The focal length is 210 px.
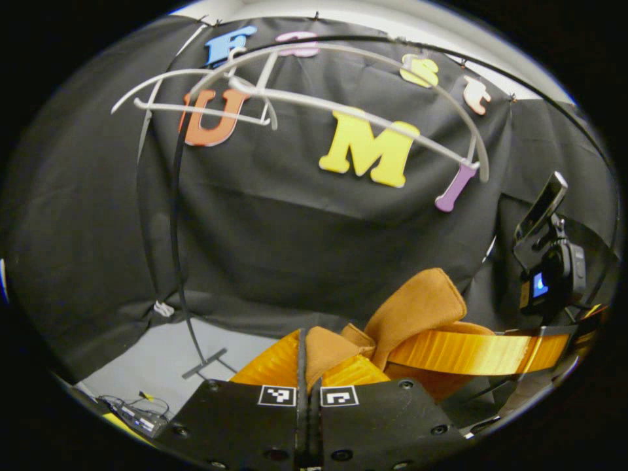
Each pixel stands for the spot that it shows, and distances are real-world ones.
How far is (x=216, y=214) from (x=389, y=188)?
66.3cm

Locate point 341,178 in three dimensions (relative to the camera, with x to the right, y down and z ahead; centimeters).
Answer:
(9.4, -22.2, 69.5)

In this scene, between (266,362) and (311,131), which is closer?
(266,362)

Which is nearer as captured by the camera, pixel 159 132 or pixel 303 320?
pixel 159 132

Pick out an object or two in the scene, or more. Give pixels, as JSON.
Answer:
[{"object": "grey floor", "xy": [155, 360]}, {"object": "brown garment", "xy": [417, 304]}]

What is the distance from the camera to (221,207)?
29.10 inches

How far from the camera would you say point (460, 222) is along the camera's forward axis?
0.732 m

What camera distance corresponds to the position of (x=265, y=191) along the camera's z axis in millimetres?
713

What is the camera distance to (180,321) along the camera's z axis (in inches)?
38.16

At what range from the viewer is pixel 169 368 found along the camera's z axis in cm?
64.4

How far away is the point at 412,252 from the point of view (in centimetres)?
83.0

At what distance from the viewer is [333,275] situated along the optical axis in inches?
35.14

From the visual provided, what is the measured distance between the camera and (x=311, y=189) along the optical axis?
711 mm

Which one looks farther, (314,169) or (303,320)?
(303,320)

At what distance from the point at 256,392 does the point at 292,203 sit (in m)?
0.706

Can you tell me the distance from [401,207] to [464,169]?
35.3 cm

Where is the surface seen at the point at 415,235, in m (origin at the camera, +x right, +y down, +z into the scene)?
(0.422, -0.003, 0.796)

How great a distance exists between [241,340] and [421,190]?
1206mm
